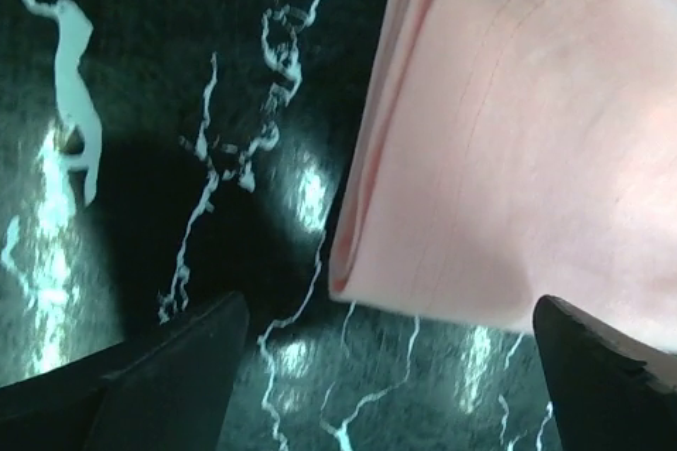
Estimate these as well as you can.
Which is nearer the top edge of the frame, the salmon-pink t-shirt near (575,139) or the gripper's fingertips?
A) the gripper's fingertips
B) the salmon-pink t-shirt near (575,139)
B

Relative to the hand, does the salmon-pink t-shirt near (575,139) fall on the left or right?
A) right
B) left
A

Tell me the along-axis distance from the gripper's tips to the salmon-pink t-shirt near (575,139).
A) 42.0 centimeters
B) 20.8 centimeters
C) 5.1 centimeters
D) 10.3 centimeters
C

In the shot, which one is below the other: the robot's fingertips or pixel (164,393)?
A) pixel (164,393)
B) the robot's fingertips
A

